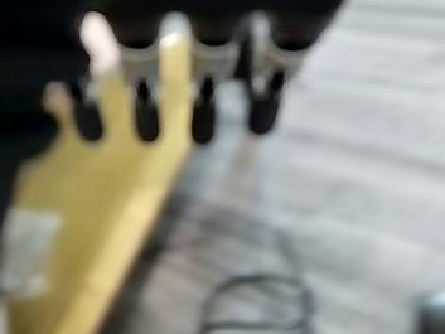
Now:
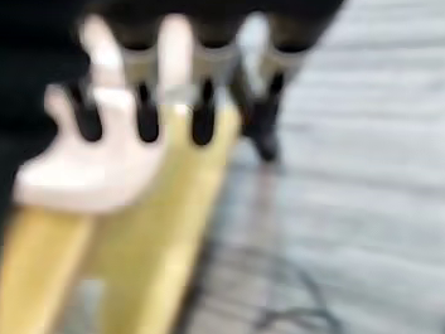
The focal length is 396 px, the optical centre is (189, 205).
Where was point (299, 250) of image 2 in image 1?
[274, 213]
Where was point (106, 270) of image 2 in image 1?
[61, 205]
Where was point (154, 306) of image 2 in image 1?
[109, 252]
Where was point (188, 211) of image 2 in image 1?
[160, 152]
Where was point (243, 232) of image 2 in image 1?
[219, 189]
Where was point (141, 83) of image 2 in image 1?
on the gripper
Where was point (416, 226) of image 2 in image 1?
[399, 201]
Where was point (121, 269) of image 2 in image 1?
[77, 208]
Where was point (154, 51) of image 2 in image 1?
on the gripper
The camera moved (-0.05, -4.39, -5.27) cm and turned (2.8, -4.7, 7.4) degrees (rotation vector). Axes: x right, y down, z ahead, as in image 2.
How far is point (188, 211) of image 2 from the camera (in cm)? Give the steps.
In image 1: (160, 152)
Lens distortion: small
Without the rotation = (160, 152) rotated by (-2.8, 4.7, -7.4) degrees = (187, 174)
Disparity in y = 174 − 211 = -37 px
Pixels from centre = 174 − 205 = -31 px
Depth = (focal length × move down − pixels from centre × move ahead) / disparity = (396 × (-4.39) − (-31) × (-5.27)) / (-37) = (-1738.44 − 163.37) / (-37) = -1901.81 / (-37) = 51.4 cm
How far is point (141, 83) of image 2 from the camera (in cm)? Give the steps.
In image 1: it moves with the camera, so can't triangulate
Depth ≈ 13.8 cm
